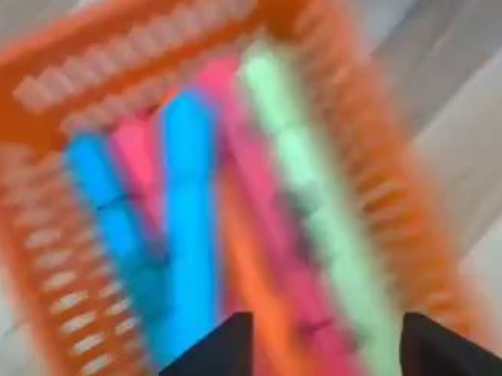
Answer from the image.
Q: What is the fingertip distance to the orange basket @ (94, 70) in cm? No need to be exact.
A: 11 cm
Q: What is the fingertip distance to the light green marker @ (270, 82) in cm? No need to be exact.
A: 8 cm
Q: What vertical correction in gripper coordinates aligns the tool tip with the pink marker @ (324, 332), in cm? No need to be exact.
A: 2 cm down
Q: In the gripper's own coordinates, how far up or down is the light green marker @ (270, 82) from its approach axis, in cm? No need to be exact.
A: 5 cm up
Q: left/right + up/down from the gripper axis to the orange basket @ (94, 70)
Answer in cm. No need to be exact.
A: 7 cm left, 6 cm up
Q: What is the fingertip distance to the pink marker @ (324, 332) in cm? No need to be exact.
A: 5 cm
